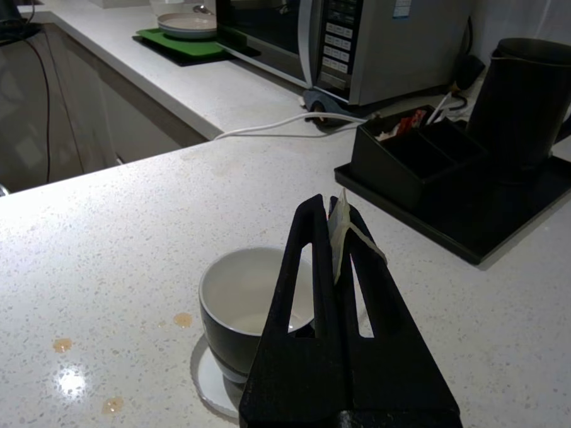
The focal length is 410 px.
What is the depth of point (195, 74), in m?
0.955
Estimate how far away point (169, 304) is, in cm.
40.8
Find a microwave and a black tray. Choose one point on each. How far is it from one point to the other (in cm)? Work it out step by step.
Microwave: pixel (370, 51), depth: about 72.0 cm
Black tray: pixel (471, 225), depth: about 53.5 cm
Gap across the image: about 32.4 cm
Depth gap = 72.0 - 53.5 = 18.5 cm
Distance = sqrt(gap across the image^2 + depth gap^2) = sqrt(32.4^2 + 18.5^2) = 37.3 cm
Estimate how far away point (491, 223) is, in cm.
54.0
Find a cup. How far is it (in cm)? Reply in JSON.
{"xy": [238, 279], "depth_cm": 34.1}
